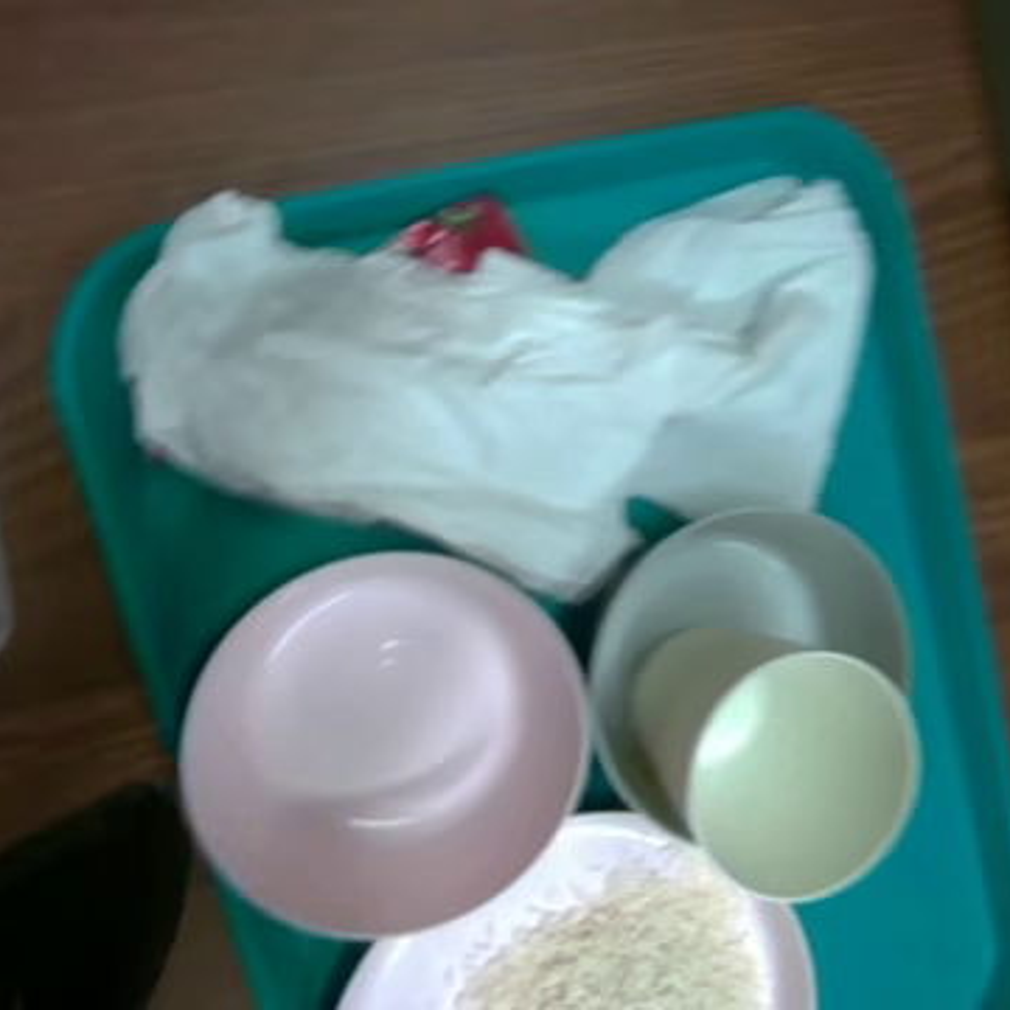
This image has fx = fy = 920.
Question: To reach the pink bowl at pixel (382,733), which way would the white cup need to slide across the image, right or left?
Answer: Left.

Question: Is the pink bowl at pixel (382,733) too wide to go between the gripper's fingers at their full opening of 50 millimetres? Return a boolean.
Answer: True

